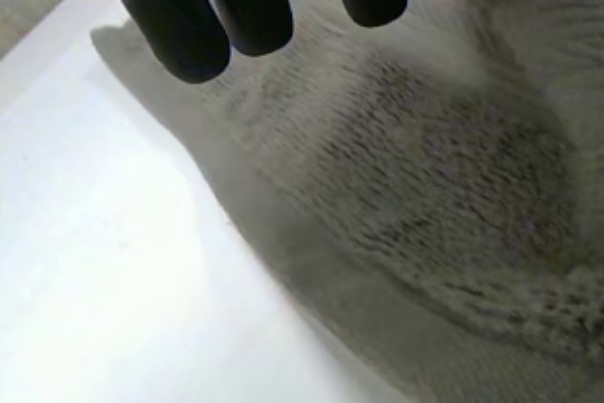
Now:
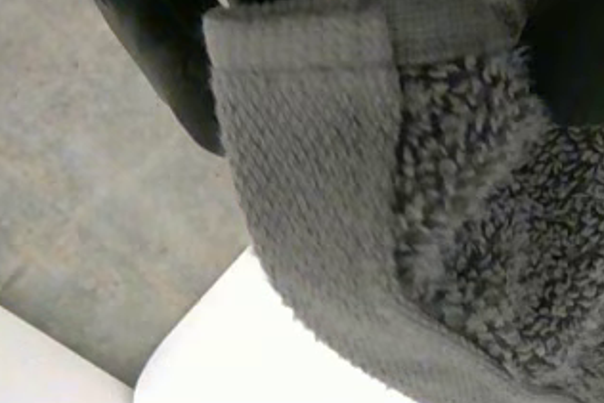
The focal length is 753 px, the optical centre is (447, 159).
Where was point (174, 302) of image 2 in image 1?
out of view
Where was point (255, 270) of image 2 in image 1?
out of view
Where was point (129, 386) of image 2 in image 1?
out of view
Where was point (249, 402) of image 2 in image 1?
out of view
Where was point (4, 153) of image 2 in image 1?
out of view
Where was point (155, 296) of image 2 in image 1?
out of view
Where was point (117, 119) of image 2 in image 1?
out of view
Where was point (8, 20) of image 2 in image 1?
out of view
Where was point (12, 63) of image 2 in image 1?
out of view
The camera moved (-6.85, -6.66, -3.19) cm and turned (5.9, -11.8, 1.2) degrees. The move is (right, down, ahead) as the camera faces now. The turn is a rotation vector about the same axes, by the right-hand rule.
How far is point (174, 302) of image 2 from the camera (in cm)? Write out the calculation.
Match in image 1: out of view, so can't triangulate
Depth ≈ 69.8 cm
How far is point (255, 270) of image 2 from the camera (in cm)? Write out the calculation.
Match in image 1: out of view, so can't triangulate
Depth ≈ 64.9 cm
